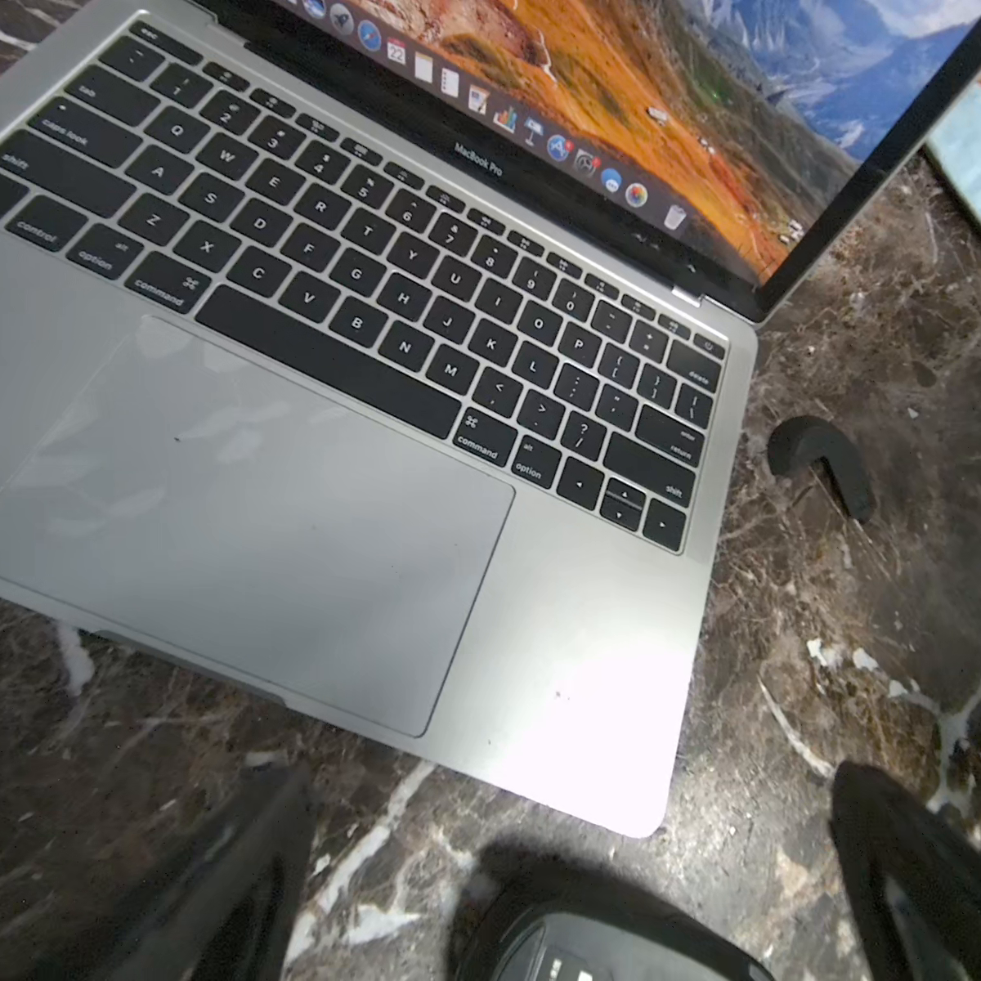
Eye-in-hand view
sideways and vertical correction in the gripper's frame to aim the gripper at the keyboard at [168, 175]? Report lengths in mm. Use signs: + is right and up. -147, 89
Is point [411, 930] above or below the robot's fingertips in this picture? below
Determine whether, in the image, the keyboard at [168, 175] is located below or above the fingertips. above
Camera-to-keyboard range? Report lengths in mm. 201
